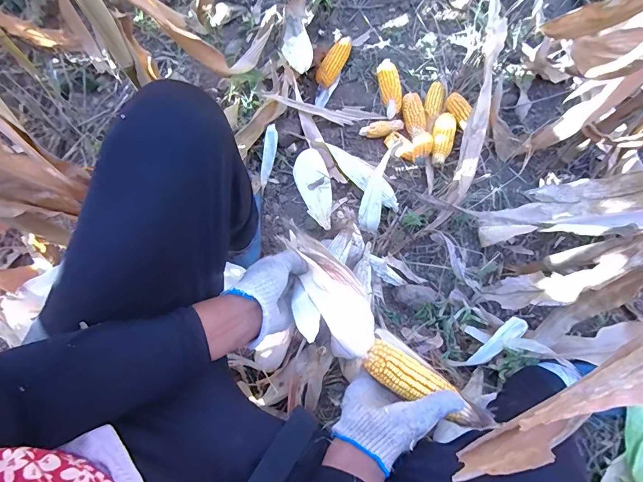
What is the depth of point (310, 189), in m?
0.76
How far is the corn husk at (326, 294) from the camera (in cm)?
45.5
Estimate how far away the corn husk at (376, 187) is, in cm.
76.2
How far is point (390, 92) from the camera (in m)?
0.88
